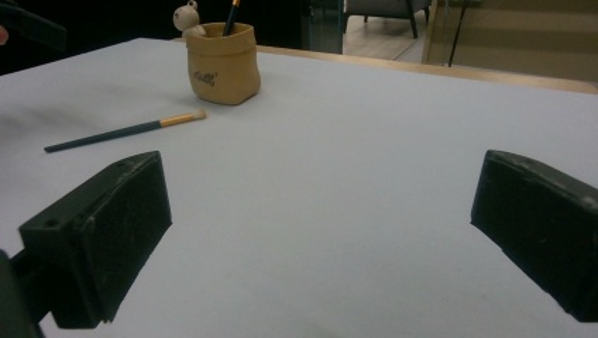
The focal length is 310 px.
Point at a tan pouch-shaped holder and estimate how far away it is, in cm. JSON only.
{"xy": [222, 64], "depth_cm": 32.9}
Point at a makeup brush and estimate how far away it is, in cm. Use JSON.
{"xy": [123, 131], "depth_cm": 31.3}
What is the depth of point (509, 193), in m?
0.07
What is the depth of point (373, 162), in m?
0.25
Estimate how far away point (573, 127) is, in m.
0.27
